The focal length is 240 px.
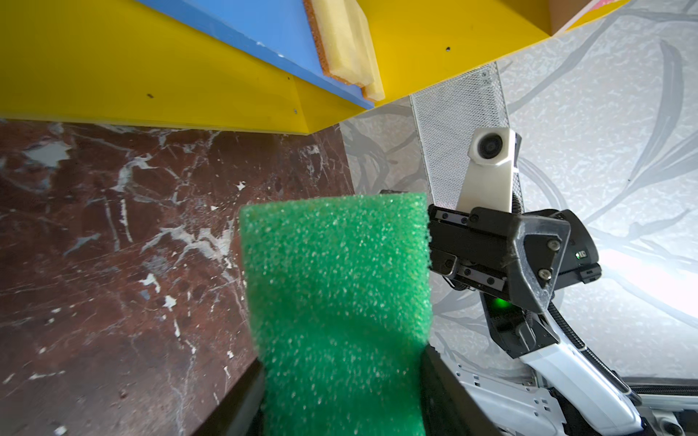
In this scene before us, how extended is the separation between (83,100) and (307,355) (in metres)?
0.23

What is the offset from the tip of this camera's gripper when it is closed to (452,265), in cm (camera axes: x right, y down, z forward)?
(9.8, -0.9, 13.3)

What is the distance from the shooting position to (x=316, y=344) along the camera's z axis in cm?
7.8

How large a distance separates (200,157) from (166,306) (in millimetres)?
140

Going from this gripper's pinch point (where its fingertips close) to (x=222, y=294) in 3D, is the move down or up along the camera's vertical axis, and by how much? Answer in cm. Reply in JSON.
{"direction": "down", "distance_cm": 2.5}

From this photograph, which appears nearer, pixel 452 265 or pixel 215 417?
pixel 215 417

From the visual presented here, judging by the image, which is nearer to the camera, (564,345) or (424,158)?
(564,345)

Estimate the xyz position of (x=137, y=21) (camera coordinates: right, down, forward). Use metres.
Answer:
(-0.183, -0.160, 0.213)

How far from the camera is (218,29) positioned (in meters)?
0.13

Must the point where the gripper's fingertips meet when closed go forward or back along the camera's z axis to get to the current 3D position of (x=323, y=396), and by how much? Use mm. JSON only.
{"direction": "back", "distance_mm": 17}

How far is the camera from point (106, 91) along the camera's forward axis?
184mm

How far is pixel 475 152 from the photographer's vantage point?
24.1cm

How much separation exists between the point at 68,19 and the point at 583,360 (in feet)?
1.90

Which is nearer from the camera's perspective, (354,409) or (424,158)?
(354,409)

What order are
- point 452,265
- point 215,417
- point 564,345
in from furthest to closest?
1. point 564,345
2. point 452,265
3. point 215,417

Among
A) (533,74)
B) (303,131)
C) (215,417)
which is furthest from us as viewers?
(533,74)

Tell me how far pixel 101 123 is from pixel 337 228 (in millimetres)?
225

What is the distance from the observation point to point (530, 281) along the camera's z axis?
0.16m

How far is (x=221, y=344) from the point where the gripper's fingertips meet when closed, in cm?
20.6

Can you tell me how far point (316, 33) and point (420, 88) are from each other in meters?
0.22

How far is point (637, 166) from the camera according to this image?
0.53 metres

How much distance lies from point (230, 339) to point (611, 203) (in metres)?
0.79

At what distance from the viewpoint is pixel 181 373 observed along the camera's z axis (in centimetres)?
20.6

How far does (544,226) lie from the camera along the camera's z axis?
6.53 inches

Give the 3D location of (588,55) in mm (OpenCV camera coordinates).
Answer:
(521, -327, 529)

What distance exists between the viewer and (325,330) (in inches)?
3.11

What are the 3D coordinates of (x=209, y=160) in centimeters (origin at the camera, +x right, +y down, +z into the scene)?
(-15.2, -5.8, 27.0)
